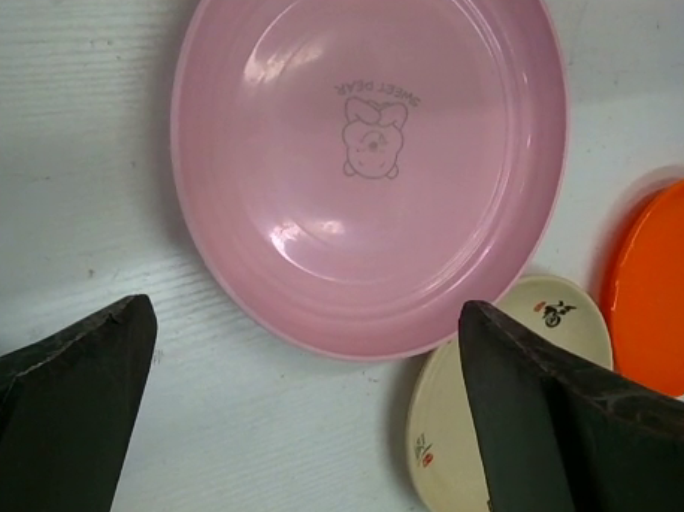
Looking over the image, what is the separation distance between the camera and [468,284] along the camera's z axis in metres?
0.30

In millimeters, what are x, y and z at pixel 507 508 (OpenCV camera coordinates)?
(31, 47, 111)

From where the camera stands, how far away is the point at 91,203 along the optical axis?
221 millimetres

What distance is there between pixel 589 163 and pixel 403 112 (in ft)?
0.45

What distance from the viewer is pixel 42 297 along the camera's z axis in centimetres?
21.9

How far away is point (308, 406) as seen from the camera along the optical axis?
286mm

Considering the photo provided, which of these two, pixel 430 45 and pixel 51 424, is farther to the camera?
pixel 430 45

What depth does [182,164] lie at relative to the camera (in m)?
0.21

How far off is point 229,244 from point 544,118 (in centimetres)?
17.4

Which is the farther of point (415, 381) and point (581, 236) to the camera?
point (581, 236)

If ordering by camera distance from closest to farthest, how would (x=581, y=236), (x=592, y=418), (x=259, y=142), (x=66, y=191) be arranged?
(x=592, y=418) → (x=66, y=191) → (x=259, y=142) → (x=581, y=236)

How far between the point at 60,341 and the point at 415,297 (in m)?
0.21

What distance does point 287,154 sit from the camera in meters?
0.25

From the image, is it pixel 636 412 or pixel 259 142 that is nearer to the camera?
pixel 636 412

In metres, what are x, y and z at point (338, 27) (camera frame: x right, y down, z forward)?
(-0.002, -0.100, 0.254)

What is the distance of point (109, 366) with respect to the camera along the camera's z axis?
0.12 metres

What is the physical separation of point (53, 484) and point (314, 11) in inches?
8.34

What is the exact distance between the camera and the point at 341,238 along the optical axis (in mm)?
276

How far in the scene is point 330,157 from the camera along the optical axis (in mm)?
263

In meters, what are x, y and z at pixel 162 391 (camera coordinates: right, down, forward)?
(-0.077, 0.058, 0.249)

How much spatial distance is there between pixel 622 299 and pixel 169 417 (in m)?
0.28

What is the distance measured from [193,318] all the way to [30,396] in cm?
16.1

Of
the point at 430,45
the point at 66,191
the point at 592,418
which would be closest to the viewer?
the point at 592,418
